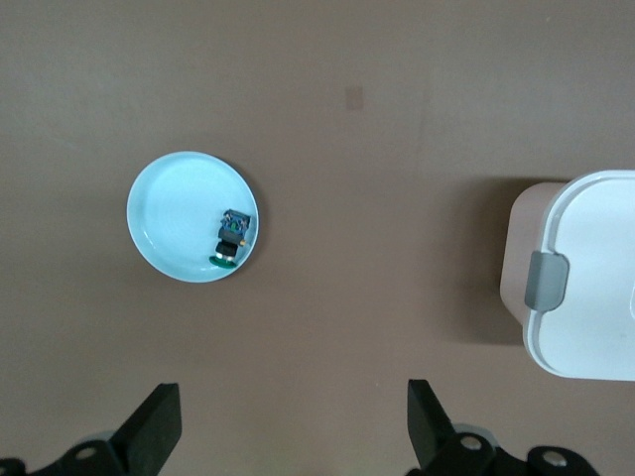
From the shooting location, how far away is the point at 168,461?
65.2 centimetres

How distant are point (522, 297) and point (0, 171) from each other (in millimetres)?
721

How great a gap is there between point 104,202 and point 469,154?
1.718 ft

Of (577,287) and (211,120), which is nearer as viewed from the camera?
(577,287)

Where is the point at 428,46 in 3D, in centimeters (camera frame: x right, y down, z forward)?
(14.1, -25.7, 50.1)

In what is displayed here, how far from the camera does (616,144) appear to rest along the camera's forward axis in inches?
20.68

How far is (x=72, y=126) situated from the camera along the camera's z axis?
529 millimetres

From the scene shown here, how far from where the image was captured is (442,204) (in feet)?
1.797

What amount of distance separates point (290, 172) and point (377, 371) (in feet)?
1.109

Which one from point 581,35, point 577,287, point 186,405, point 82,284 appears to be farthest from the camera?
point 186,405

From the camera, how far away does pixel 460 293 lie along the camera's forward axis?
577 millimetres

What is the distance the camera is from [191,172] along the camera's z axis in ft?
1.756

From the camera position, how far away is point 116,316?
23.34 inches

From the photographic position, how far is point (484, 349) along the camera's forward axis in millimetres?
597

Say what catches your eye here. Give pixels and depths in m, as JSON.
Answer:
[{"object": "blue plate", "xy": [170, 213], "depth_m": 0.550}, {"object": "box", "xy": [585, 278], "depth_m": 0.412}]

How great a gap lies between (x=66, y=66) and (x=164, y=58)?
0.436ft

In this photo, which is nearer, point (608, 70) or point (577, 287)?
point (577, 287)

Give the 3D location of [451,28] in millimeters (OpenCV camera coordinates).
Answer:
(171, -278, 496)
